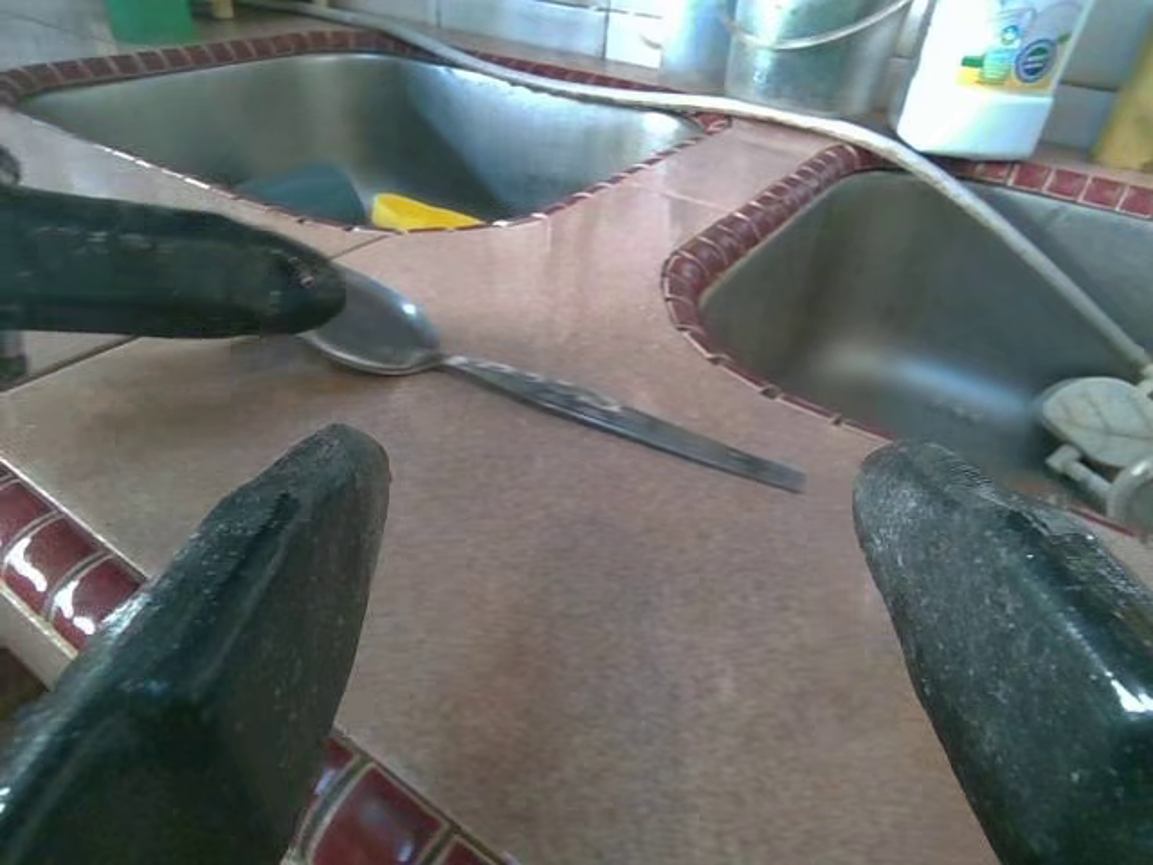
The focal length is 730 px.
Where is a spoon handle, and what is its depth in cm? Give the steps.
Position in the image: (566, 400)
Opposite edges: (445, 358), (804, 482)
Apparent size = sqrt((804 - 445)^2 + (482 - 358)^2) = 380 px
Real size: about 11.0 cm
Distance = focal length * real size / apparent size = 730 * 11.0 / 380 = 21.1 cm
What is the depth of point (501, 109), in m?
0.599
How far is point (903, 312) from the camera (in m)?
0.483
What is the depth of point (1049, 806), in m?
0.064
